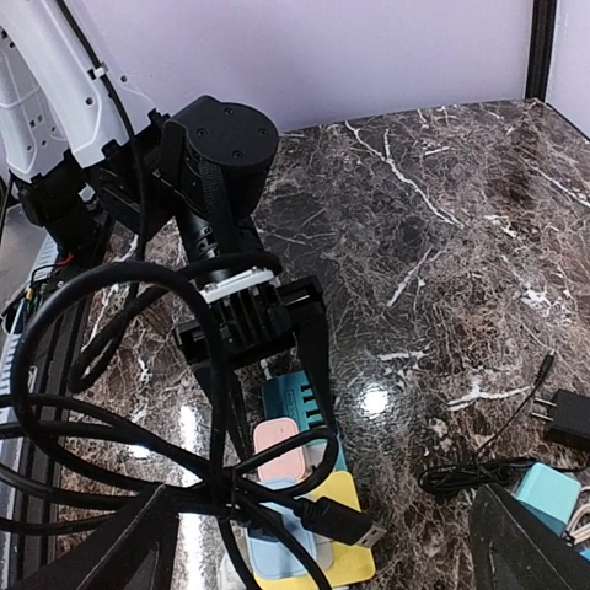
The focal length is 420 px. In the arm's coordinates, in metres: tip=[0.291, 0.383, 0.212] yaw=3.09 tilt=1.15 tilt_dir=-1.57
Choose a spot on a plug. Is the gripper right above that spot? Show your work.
Plug: at (579, 418)
Spot straight below the gripper: (359, 563)
Gap right in the image ~ 0.166 m
Gap up in the image ~ 0.079 m
Image right, in the arm's axes = (cos(yaw), sin(yaw)) = (cos(3.09), sin(3.09)) = (-0.999, 0.052)
Image up, in the arm's axes = (-sin(yaw), cos(yaw)) = (-0.052, -0.999)
Move = gap right * image right + gap up * image up = 0.166 * (-0.999, 0.052) + 0.079 * (-0.052, -0.999) = (-0.170, -0.070) m
Target = tip + move = (0.291, 0.383) + (-0.170, -0.070) = (0.121, 0.313) m
Length of the move = sqrt((-0.170)**2 + (-0.070)**2) = 0.184 m
Lined up (within 0.02 m)? 0.184 >= 0.02, so no
